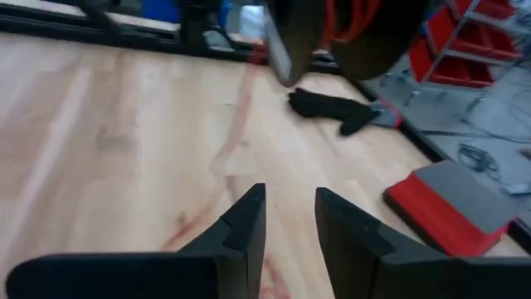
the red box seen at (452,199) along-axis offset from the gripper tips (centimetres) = 16
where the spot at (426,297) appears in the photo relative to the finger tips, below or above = below
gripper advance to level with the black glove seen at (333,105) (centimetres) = 39
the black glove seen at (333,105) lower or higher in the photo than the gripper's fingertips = higher
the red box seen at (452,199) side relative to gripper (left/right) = right
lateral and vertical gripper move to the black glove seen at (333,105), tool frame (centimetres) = right: 11, down: 4
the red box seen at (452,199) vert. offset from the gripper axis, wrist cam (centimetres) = down: 10
